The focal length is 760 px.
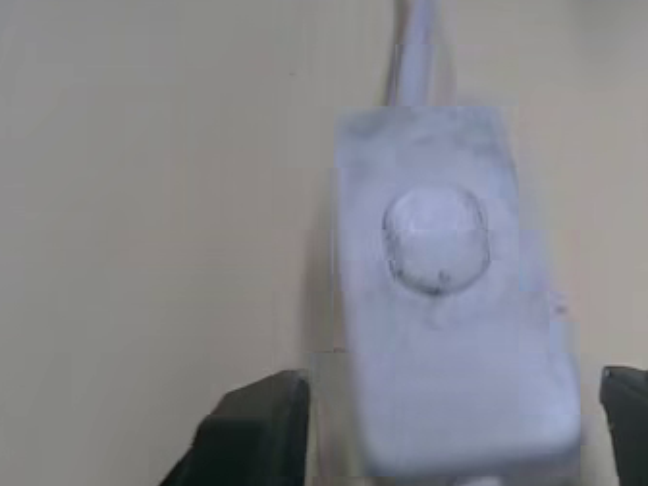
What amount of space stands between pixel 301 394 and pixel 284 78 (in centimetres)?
9.2

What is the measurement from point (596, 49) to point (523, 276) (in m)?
0.095

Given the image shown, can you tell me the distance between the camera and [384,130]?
110mm

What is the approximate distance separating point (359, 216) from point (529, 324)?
0.026m

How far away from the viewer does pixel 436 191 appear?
101mm

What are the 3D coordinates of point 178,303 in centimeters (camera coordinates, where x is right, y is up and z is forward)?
(-2.7, -1.2, 14.6)

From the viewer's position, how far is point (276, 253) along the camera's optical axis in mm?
150

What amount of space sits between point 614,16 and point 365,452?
0.447 feet

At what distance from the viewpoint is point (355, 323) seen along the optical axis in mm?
92

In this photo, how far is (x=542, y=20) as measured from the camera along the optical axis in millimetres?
177

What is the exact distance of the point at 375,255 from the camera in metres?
0.098

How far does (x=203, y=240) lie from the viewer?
0.154 m

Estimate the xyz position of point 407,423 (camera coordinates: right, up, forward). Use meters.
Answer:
(0.009, -0.020, 0.083)

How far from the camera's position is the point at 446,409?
8.4cm

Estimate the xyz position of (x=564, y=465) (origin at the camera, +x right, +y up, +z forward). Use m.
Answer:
(0.027, -0.025, 0.083)

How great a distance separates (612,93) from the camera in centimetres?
16.2
